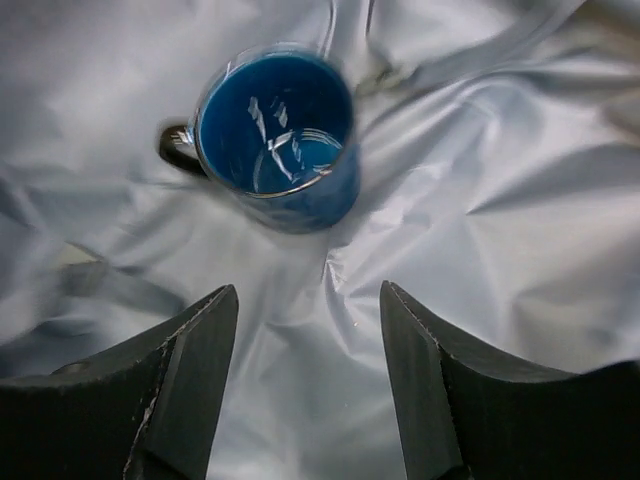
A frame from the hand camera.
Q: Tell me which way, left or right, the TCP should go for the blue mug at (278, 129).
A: Left.
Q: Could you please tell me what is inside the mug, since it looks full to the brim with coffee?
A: It isn't full of coffee; it looks empty.
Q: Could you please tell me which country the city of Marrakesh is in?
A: Marrakesh is in Morocco.
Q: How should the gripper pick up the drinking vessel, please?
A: Grip it gently by the handle or around its sides, keeping it steady so it doesn't slip or chip.
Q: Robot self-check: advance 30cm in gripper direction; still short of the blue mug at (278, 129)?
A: No.
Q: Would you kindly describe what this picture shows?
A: A blue mug with a dark handle rests on a wrinkled, shiny silvery-grey sheet, with two black gripper fingers reaching in from the bottom edge.
